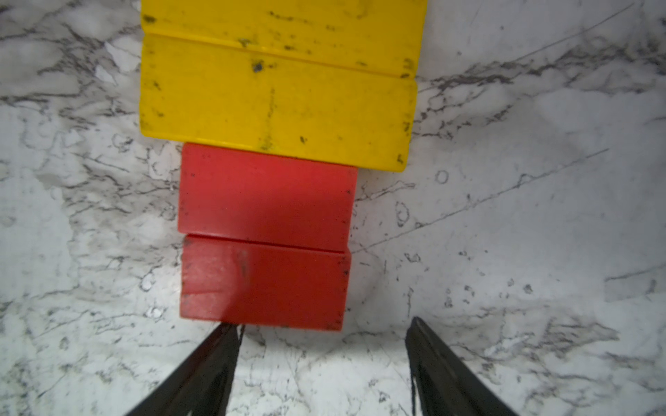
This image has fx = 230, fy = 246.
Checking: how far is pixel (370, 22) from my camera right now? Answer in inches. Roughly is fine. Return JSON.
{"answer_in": 3}
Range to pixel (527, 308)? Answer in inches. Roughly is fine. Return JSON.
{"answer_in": 4}
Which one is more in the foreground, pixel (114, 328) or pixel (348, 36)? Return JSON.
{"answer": "pixel (348, 36)"}
